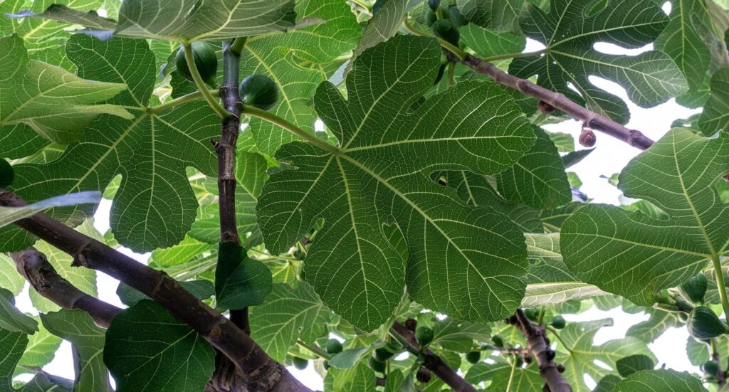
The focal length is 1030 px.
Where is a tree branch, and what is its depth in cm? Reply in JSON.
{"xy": [555, 102], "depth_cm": 79.7}
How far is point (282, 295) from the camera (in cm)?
99.1
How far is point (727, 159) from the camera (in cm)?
65.2
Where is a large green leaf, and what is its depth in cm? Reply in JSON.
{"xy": [401, 191], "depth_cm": 70.9}
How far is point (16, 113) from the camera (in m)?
0.660
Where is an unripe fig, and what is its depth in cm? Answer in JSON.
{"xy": [201, 62], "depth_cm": 70.2}
